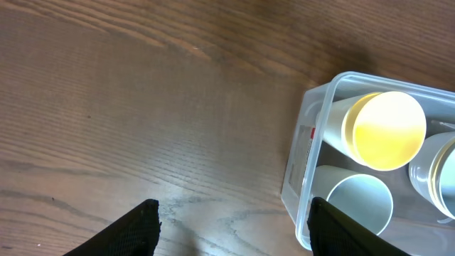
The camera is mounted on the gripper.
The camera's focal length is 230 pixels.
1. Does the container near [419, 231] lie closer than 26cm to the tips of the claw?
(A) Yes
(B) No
B
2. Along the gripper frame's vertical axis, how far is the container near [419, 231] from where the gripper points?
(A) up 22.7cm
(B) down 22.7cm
B
